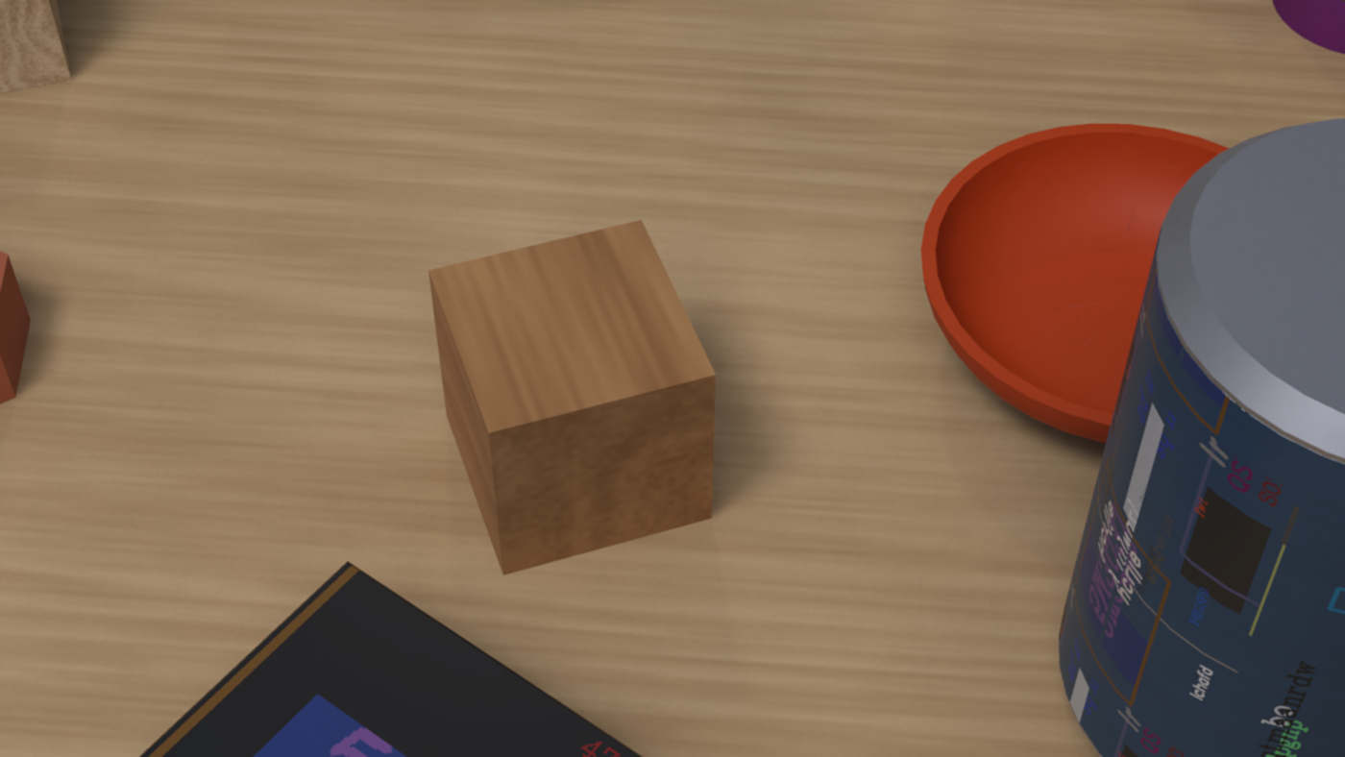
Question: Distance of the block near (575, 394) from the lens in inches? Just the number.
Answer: 14.5

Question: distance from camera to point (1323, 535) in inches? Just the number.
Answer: 11.4

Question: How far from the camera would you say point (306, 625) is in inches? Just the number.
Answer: 13.9

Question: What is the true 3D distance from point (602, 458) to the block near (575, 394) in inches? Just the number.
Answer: 0.6

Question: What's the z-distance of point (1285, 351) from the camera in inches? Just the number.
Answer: 11.2

